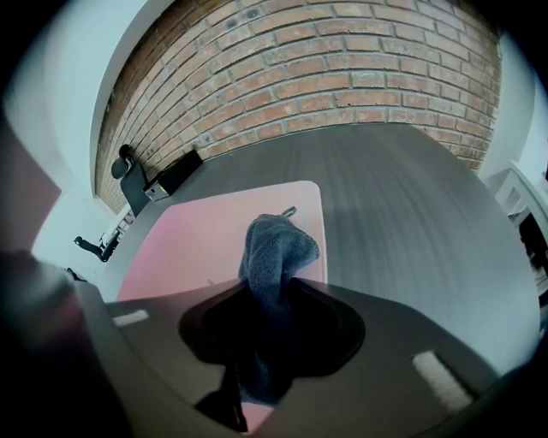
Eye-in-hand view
The surface at x=302, y=130 and the dark blue fluffy cloth at x=276, y=243: which of them is farther from the lens? Tell me briefly.
the surface at x=302, y=130
Depth of the surface at x=286, y=100 from the viewer? Round it. Tell me briefly.
Around 0.35 meters.
hey which is further back, the surface at x=304, y=289 or the surface at x=293, y=241
Answer in a sentence.
The more distant is the surface at x=293, y=241.
Find the depth of the surface at x=391, y=247. Round it. Answer in a sentence.
Its depth is about 0.10 meters.
